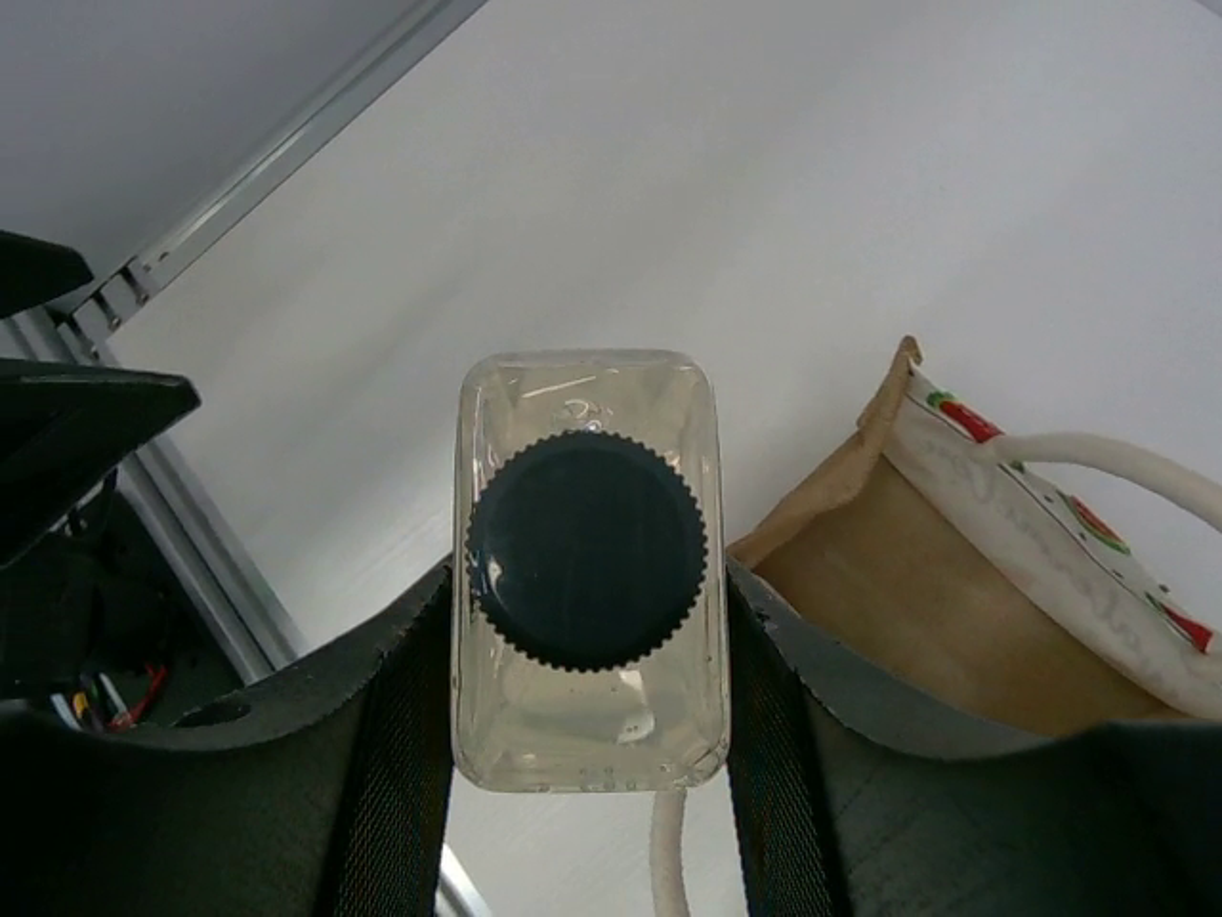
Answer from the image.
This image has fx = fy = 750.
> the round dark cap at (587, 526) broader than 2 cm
yes
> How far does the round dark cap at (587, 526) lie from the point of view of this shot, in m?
I'd say 0.102 m.
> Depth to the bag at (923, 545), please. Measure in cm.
Its depth is about 42.5 cm.
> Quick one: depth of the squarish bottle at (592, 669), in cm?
The camera is 10.2 cm from the squarish bottle at (592, 669).
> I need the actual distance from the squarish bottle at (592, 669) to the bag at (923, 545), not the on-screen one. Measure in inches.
Around 14.6 in, point to point.
